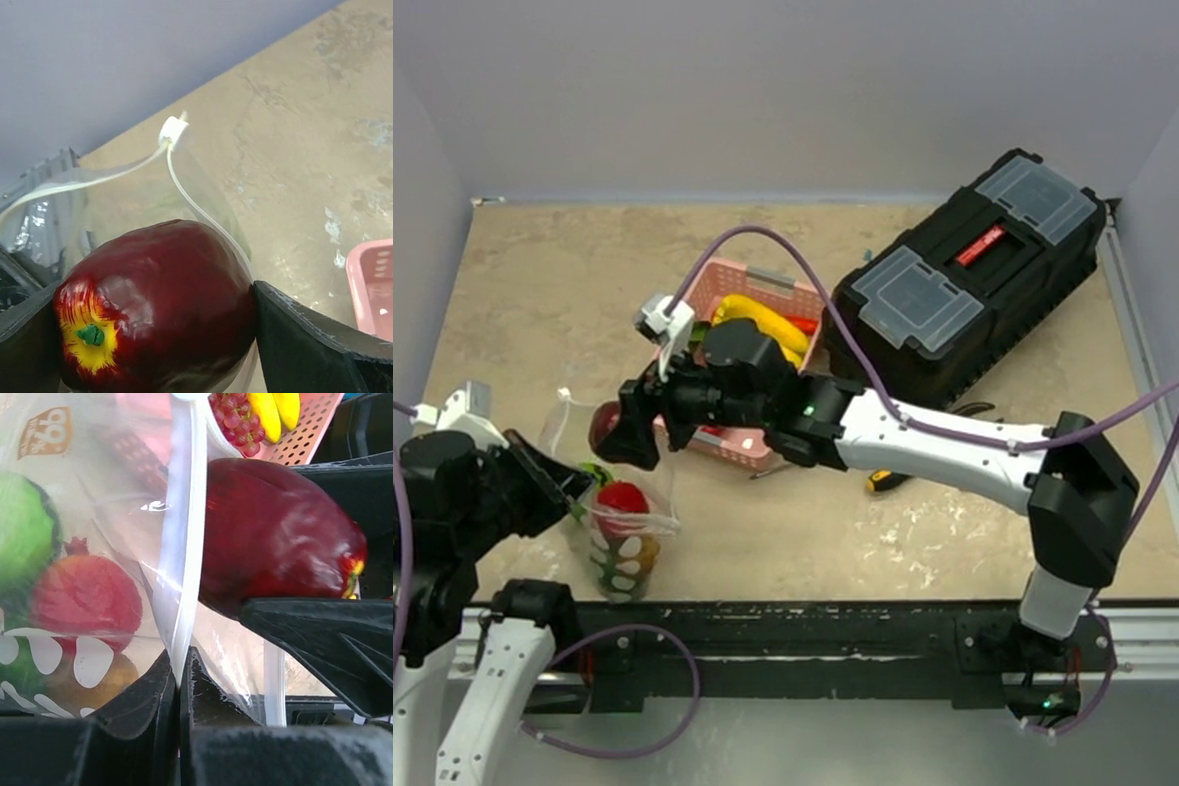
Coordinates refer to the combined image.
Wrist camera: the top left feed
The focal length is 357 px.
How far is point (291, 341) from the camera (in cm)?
10.1
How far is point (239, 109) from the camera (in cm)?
48.4
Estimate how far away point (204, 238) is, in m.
0.135
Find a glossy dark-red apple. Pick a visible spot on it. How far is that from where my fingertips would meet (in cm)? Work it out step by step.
Where the fingertips would meet: pixel (163, 288), depth ≈ 14.6 cm
Glossy dark-red apple: pixel (159, 303), depth ≈ 10.8 cm
Ahead = object depth − fingertip depth = 10.8 − 14.6 = -3.8 cm
Right of the fingertips ≈ 0.0 cm
Down from the fingertips ≈ -0.5 cm
Distance = √(ahead² + right² + down²) = √((-3.8)² + 0.0² + (-0.5)²) = 3.8 cm
